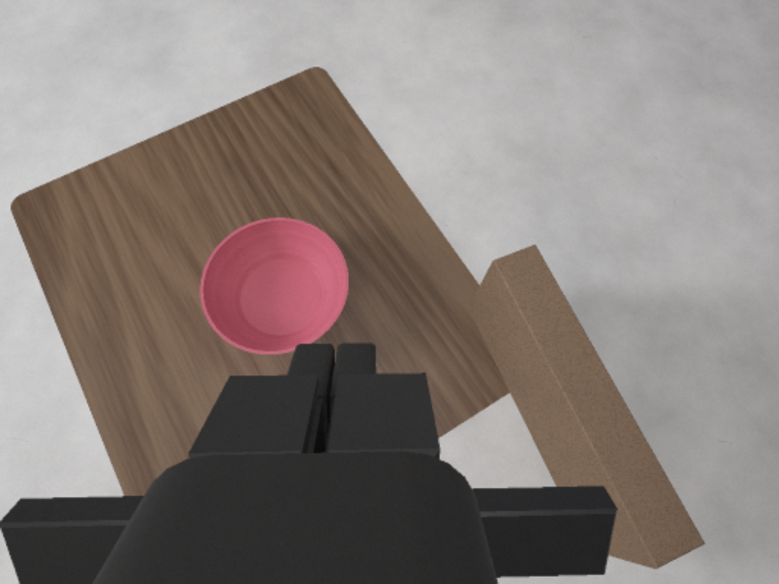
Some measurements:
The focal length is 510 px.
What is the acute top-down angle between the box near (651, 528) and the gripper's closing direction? 69°
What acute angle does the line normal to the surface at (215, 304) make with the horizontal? 32°
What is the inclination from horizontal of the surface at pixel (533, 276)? 0°
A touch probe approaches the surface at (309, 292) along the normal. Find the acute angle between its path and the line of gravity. 0°
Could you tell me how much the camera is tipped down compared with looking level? 69°
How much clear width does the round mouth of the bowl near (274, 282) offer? 8.6 centimetres
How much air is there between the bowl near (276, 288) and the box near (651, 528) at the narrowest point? 7.8 centimetres
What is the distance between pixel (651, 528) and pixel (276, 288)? 24.5 centimetres
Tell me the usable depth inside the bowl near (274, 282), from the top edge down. 2.4 centimetres
